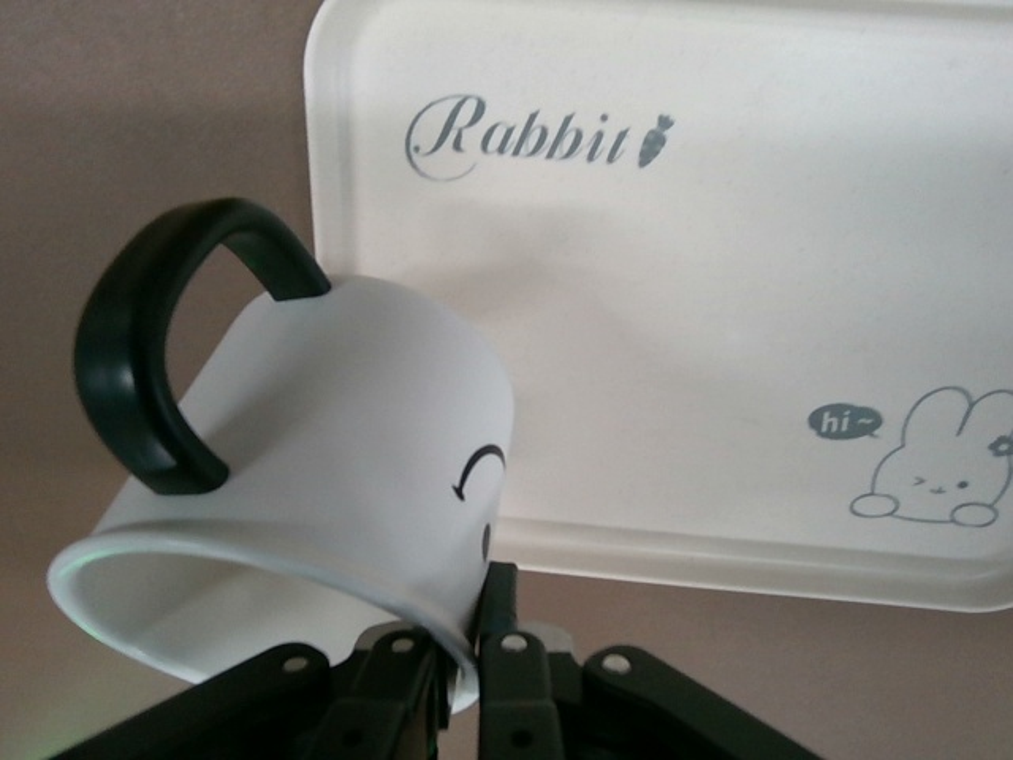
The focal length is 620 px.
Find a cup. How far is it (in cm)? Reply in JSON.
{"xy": [311, 499], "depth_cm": 11.3}
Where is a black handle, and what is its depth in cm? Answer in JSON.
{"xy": [124, 391], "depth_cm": 9.4}
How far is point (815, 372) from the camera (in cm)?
22.8
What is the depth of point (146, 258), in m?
0.100
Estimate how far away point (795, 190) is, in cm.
20.1
